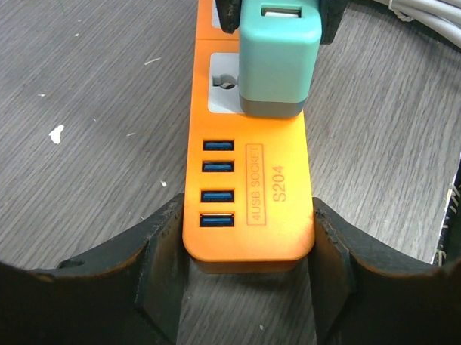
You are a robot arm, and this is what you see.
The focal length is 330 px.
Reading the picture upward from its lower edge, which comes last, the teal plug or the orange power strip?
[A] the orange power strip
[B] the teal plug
[B] the teal plug
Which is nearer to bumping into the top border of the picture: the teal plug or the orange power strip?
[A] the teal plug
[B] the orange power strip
[A] the teal plug
